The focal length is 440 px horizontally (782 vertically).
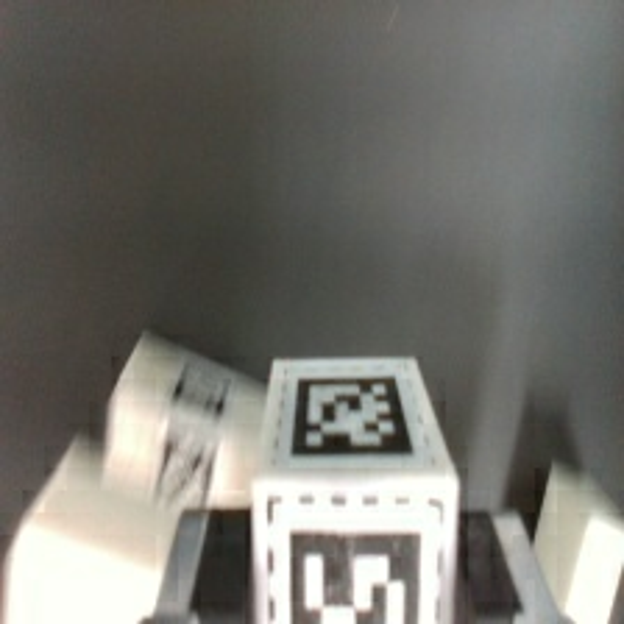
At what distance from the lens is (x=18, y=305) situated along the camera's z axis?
0.199 metres

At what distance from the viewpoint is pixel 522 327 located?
21.5cm

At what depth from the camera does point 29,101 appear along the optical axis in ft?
0.614

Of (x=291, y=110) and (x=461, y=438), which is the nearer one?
(x=291, y=110)

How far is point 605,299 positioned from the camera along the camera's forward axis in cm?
21.6

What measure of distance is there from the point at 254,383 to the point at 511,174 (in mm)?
131

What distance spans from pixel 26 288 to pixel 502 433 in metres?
0.228

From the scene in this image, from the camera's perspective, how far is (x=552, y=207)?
208 mm

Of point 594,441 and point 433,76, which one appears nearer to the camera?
point 433,76

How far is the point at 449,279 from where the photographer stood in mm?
210

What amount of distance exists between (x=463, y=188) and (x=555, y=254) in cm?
5.0

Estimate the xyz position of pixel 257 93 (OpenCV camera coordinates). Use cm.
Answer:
(-2.6, -5.3, 19.3)

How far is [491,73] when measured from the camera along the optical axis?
7.80 inches

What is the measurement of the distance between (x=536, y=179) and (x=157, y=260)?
0.176m

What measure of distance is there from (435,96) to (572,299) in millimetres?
89

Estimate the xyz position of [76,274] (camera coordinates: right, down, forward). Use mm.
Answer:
(-108, -8, 198)

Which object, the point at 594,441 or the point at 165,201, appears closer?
the point at 165,201

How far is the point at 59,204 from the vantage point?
19.4 centimetres

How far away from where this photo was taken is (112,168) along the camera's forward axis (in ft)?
0.635

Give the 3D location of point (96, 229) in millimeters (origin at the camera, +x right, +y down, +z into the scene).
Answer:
(-98, -19, 196)

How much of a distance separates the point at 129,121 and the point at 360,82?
0.332 feet
